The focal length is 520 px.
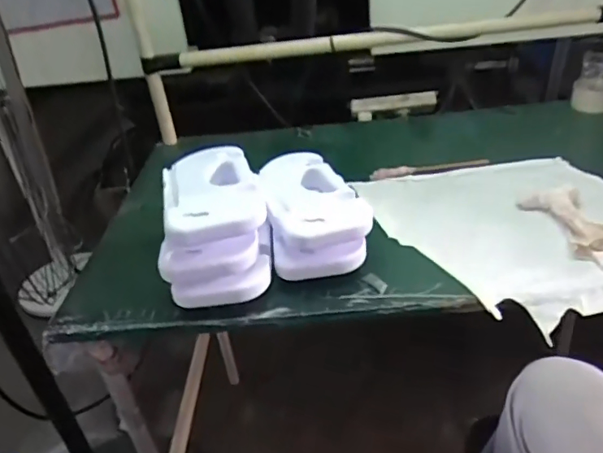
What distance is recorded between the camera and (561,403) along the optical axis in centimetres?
49.2

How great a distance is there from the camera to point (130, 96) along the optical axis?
117.1cm

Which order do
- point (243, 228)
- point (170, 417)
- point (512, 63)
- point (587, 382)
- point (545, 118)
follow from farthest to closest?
1. point (512, 63)
2. point (170, 417)
3. point (545, 118)
4. point (243, 228)
5. point (587, 382)

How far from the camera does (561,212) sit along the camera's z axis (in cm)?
69.2

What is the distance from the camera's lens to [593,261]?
0.62m

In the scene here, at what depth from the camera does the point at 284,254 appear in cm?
65.4

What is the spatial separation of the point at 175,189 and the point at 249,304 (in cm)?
17.7

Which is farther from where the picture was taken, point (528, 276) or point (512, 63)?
point (512, 63)

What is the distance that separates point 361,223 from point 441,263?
0.13 m

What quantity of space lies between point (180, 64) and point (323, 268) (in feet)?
2.06

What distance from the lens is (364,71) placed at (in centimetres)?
138.8

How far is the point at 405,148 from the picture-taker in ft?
3.62

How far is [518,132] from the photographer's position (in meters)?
1.04

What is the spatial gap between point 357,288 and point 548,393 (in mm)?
240

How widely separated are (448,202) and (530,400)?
0.36 metres

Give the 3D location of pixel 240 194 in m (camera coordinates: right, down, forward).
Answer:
(-0.076, -0.039, 0.648)

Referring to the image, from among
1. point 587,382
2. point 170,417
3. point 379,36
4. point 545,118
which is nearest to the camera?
point 587,382

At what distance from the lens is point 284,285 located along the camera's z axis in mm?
658

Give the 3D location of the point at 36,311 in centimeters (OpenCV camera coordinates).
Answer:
(-45.8, 14.6, 91.5)

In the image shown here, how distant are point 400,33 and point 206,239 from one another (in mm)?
595

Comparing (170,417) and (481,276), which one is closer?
(481,276)

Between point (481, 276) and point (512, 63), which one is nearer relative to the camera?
point (481, 276)

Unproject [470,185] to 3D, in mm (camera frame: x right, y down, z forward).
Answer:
(270, -66, 829)
